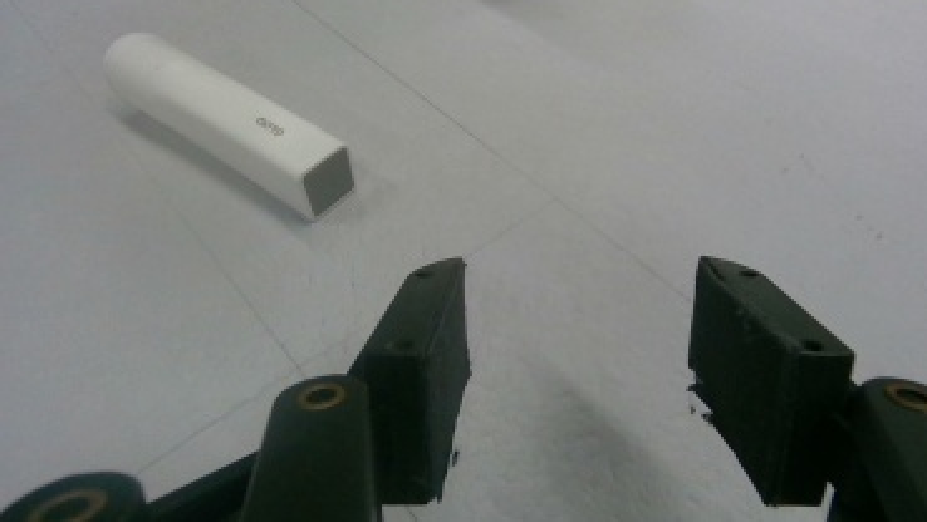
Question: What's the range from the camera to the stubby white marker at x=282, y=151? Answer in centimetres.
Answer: Approx. 15.4 cm

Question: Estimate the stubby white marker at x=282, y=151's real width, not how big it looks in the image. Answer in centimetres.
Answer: Approx. 2.3 cm

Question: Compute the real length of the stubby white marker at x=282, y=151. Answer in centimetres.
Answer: Approx. 8.9 cm

